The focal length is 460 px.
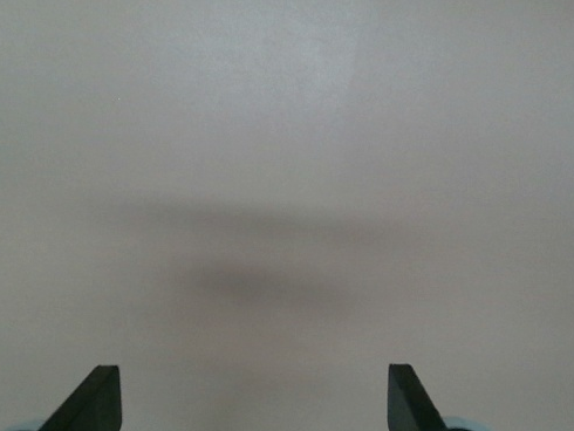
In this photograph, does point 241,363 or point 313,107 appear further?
point 241,363

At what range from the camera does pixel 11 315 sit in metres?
0.59

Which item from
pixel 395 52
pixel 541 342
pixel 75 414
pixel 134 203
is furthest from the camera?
pixel 541 342

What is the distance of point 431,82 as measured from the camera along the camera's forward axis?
1.723 ft

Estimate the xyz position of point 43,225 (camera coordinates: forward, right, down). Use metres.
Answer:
(0.562, -0.304, 0.012)

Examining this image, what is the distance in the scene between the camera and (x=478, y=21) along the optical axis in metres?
0.51

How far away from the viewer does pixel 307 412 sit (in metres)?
0.62

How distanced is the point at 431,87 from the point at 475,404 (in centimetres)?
42.6

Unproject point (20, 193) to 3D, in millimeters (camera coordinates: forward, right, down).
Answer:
(553, -329, -27)

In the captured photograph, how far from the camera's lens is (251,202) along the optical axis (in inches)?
22.00

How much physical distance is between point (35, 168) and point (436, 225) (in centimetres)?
49.8

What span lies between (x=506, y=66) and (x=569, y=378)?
423mm

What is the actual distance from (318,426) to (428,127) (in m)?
0.42

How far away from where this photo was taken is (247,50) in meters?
0.52

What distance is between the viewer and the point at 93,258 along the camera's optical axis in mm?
573

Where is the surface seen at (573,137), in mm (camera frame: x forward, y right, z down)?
(541, 344, -94)

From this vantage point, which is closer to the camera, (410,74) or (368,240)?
(410,74)

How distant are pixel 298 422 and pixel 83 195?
412mm

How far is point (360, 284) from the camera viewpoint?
23.01 inches

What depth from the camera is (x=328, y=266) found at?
579 mm

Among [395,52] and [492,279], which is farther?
[492,279]

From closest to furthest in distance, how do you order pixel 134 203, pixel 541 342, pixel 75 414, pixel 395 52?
pixel 75 414, pixel 395 52, pixel 134 203, pixel 541 342

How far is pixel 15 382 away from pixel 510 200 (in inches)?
27.06
